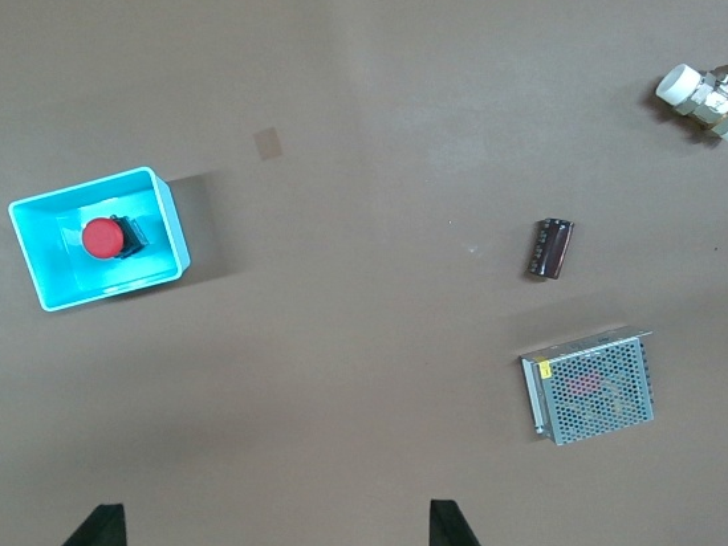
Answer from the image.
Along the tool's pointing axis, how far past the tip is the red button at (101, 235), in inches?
12.8 in
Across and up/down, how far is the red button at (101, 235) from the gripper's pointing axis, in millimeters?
left by 188 mm, up by 113 mm
